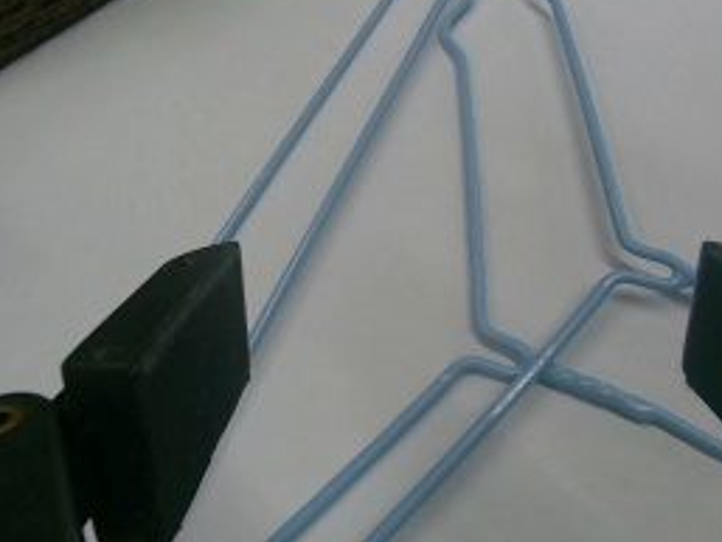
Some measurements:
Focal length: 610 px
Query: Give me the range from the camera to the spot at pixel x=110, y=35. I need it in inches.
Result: Maybe 12.2 inches.
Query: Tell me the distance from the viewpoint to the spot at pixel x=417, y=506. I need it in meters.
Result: Maybe 0.166 meters.
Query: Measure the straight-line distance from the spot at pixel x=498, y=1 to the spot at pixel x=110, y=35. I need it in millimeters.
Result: About 190 millimeters apart.
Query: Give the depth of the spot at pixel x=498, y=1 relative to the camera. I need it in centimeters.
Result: Around 26.6 centimeters.
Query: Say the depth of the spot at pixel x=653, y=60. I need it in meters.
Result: Roughly 0.230 meters.
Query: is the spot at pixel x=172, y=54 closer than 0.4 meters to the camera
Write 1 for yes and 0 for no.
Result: 1
